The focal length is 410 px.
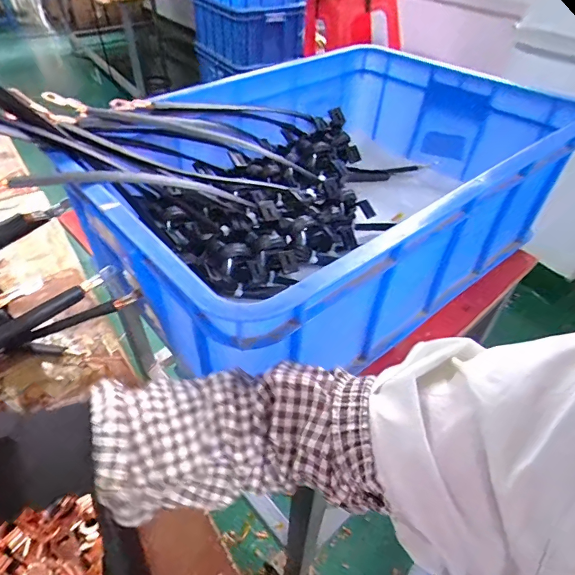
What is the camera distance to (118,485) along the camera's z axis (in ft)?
0.730

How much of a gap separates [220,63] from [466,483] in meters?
2.603

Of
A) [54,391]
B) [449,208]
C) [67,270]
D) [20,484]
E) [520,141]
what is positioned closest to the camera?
[20,484]

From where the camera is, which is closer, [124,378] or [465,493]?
[465,493]

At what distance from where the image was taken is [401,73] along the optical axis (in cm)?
71.6

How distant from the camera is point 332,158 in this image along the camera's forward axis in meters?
0.715

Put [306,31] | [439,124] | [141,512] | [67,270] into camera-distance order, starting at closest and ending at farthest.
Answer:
[141,512] → [67,270] → [439,124] → [306,31]

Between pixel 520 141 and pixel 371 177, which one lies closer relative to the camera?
pixel 520 141

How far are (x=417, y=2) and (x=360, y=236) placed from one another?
115.9 cm

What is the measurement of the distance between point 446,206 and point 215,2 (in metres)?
2.450

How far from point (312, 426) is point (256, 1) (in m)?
2.688

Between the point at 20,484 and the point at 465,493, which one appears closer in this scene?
the point at 465,493

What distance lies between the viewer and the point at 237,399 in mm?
271

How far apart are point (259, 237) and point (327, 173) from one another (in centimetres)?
25.4

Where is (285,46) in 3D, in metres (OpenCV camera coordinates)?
(-0.015, -1.384, 2.404)

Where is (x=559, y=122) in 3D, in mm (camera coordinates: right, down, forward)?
(359, -218, 574)

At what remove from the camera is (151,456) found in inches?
9.64

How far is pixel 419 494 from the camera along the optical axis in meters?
0.201

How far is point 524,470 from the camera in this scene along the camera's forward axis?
0.174 metres

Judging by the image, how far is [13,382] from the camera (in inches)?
17.19

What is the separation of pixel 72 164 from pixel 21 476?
1.100 ft

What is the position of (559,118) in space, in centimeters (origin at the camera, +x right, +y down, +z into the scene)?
(35.6, -22.1, 56.9)

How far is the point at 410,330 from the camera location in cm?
52.2
